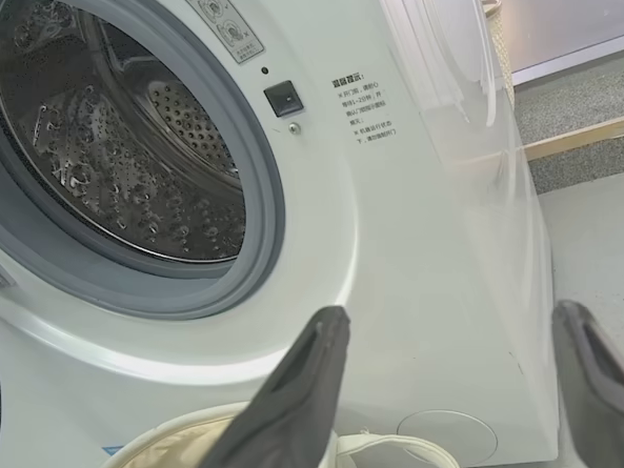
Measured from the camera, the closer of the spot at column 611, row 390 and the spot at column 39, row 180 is the spot at column 611, row 390.
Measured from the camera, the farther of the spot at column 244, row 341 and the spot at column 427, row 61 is the spot at column 244, row 341.
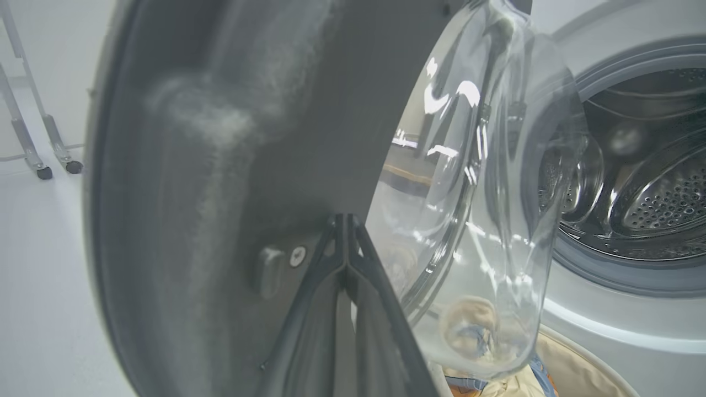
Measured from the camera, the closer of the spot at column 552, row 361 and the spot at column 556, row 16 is the spot at column 556, row 16.
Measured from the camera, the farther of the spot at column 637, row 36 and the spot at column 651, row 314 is the spot at column 651, row 314.
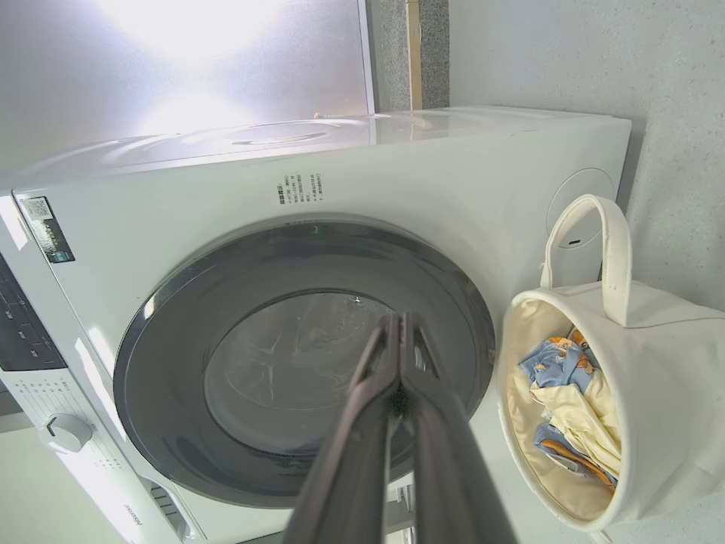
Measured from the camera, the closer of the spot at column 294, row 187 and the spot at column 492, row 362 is the spot at column 294, row 187.
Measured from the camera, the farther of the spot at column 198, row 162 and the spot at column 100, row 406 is the spot at column 100, row 406.
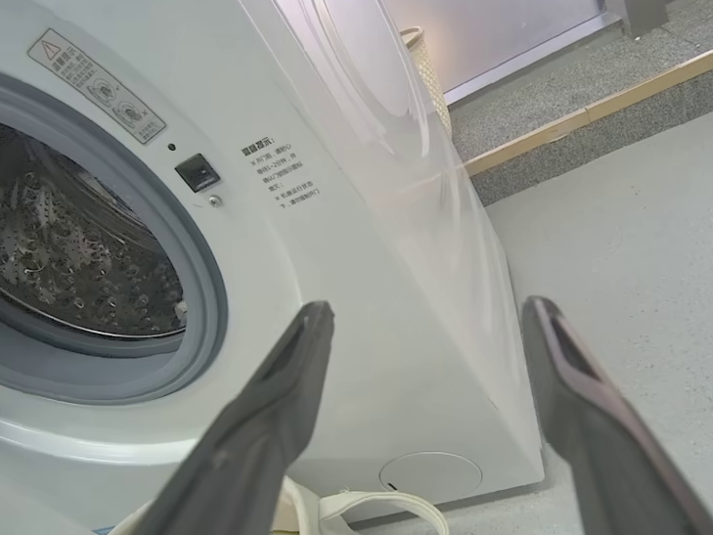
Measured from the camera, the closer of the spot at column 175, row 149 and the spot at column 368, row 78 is the spot at column 175, row 149.
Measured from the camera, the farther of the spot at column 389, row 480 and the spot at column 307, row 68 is the spot at column 389, row 480.
